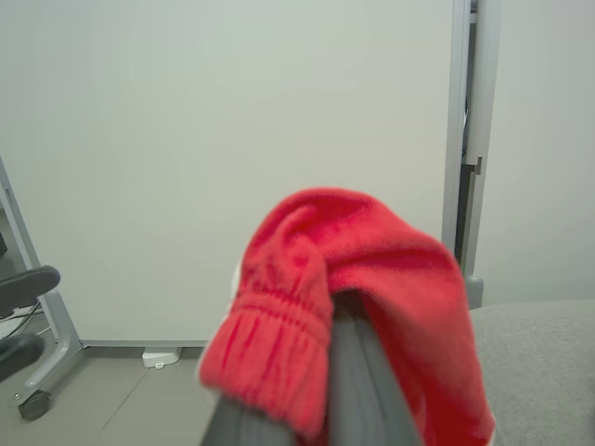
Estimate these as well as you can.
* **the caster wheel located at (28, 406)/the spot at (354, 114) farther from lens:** the caster wheel located at (28, 406)
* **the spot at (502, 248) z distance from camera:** 24.5 in
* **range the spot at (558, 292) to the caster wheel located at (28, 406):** 49.1 in
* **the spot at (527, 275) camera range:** 25.0 in
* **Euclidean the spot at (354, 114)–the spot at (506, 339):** 17.1 in
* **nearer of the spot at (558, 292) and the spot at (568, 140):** the spot at (568, 140)
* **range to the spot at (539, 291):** 25.4 in
